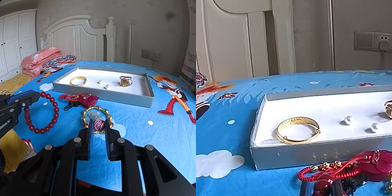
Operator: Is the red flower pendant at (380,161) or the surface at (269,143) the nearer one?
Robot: The red flower pendant at (380,161) is closer.
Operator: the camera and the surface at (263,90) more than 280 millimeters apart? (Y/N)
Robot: Y
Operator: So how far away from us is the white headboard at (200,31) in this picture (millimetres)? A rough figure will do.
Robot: I'd say 999 millimeters.
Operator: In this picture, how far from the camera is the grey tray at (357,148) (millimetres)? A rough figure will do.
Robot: I'd estimate 234 millimeters.
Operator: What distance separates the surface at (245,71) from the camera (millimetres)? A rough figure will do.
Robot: Estimated at 1018 millimeters.
